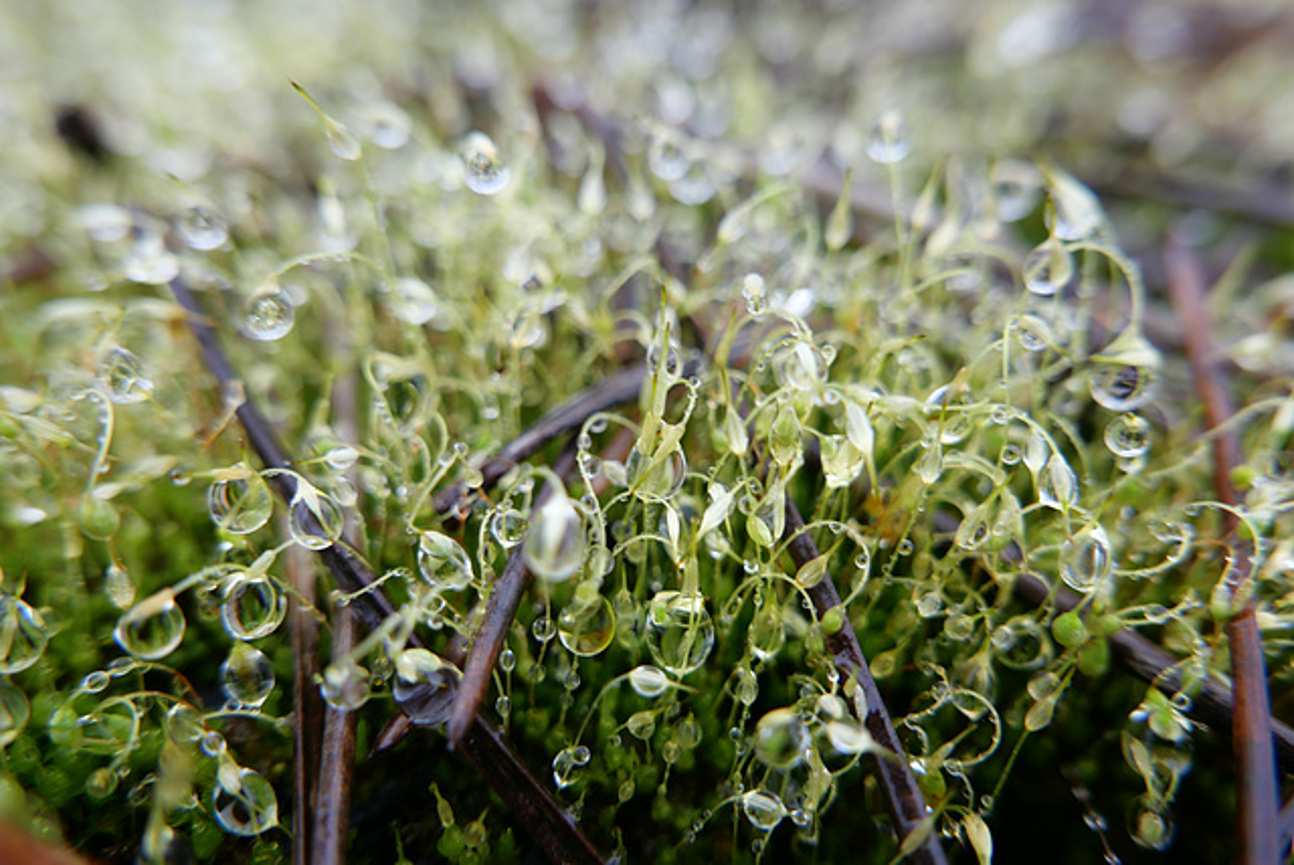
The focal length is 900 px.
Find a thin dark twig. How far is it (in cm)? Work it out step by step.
Location: (496, 623)
Endpoints: (451, 744), (567, 449)
Apparent size = sqrt((567 - 451)**2 + (744 - 449)**2) = 317 px
Physical size ~ 1.0 cm
Distance from the camera = focal length * physical size / apparent size = 900 * 1.0 / 317 = 2.8 cm
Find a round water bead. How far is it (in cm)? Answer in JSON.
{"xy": [555, 538], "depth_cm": 2.4}
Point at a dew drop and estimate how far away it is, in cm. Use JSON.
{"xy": [680, 631], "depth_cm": 3.0}
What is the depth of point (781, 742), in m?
0.03
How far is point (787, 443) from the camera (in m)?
0.03
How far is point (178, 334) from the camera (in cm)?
3.9
